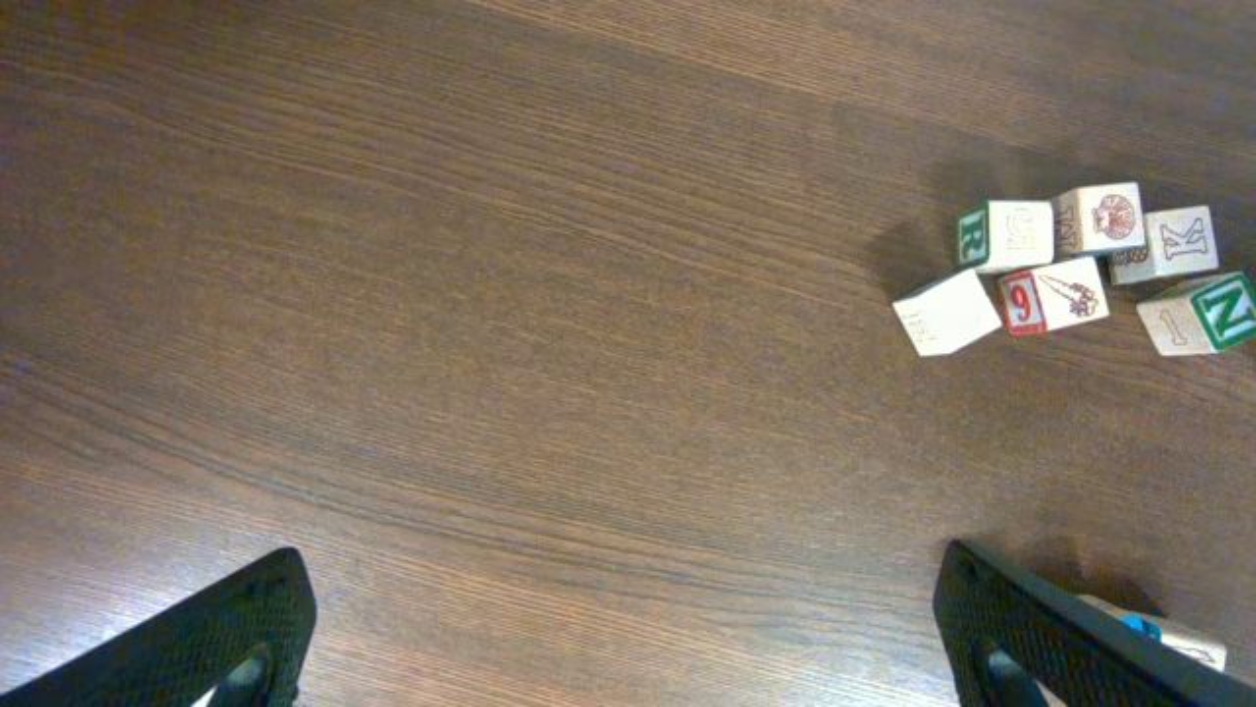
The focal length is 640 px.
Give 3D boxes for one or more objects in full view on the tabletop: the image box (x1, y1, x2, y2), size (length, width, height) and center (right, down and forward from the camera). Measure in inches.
1. white letter block: [893, 269, 1001, 357]; [1.3, 1.3, 1.3]; [6.0, -0.7, 12.2] in
2. white letter block: [958, 200, 1054, 273]; [1.3, 1.3, 1.3]; [7.2, -2.1, 12.3] in
3. white letter block: [1109, 206, 1219, 285]; [1.3, 1.2, 1.3]; [10.3, -2.1, 12.4] in

